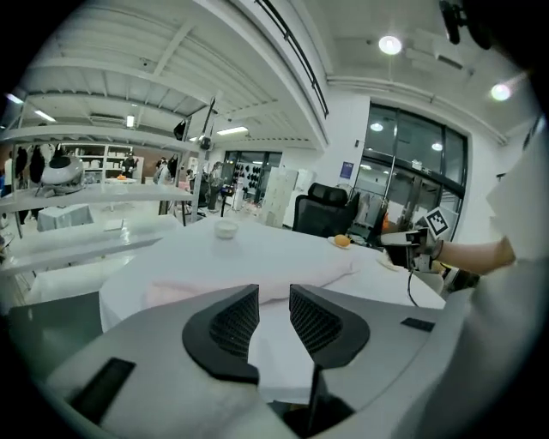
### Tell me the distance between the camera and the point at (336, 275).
~1.3 ft

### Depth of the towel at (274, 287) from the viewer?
~1.0 ft

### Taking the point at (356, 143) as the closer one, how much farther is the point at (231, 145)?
~6.6 ft

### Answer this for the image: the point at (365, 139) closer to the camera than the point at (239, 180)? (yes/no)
Yes

